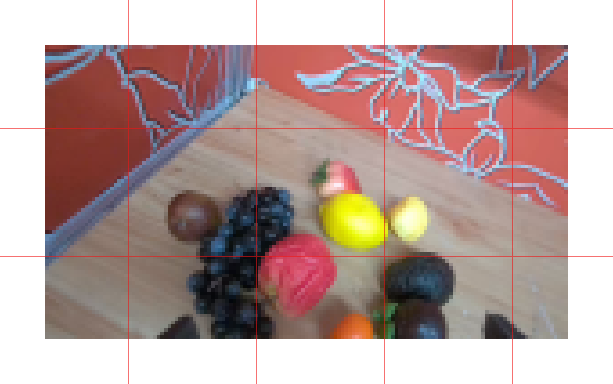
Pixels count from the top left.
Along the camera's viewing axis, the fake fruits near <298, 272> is 11 inches out.
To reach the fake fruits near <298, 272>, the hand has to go left.
